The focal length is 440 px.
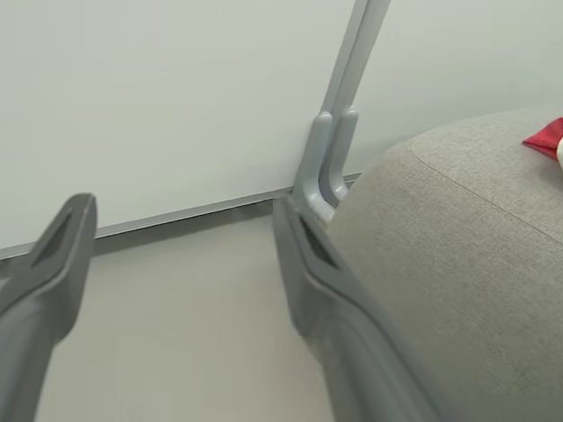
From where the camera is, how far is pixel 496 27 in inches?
38.16

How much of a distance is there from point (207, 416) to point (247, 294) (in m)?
0.219

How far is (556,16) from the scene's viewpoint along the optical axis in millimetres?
1090

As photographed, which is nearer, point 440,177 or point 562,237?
point 562,237

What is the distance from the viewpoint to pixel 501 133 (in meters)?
0.560

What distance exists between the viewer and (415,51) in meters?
0.861

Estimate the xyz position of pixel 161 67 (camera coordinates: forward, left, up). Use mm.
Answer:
(541, 150, 187)

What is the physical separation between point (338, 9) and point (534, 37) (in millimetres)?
623

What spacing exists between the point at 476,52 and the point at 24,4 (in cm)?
88.0

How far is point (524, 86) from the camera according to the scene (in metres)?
1.213

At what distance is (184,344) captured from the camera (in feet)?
2.024

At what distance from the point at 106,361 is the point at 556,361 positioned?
476 millimetres

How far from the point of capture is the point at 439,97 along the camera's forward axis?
1.003 m

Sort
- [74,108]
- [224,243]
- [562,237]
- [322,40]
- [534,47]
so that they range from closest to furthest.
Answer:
[562,237] < [74,108] < [322,40] < [224,243] < [534,47]

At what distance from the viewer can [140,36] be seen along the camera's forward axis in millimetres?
498

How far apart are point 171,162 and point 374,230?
0.301 m

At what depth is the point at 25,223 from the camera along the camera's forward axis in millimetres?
544

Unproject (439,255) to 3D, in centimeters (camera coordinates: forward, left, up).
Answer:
(48.5, -15.2, -4.4)

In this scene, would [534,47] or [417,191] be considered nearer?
[417,191]

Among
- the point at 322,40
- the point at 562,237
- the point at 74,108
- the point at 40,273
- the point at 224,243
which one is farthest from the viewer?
the point at 224,243

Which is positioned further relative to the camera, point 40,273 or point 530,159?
point 530,159

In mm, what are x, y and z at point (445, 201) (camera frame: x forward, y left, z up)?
(491, -161, 11)

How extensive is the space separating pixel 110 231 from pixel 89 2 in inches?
13.73
